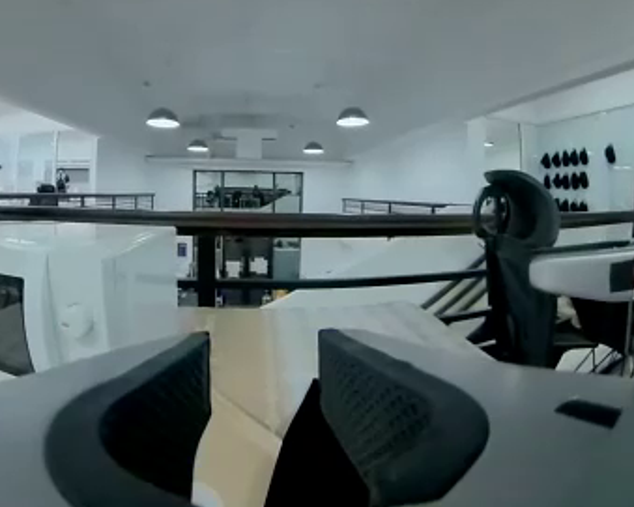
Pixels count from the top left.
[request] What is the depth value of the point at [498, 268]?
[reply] Around 75.0 cm.
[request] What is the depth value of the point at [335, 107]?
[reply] Around 523.9 cm.
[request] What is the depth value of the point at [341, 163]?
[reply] Around 738.8 cm.
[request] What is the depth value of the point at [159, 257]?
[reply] Around 45.4 cm.
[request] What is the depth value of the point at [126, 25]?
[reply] Around 223.1 cm.
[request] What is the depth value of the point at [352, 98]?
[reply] Around 484.4 cm.
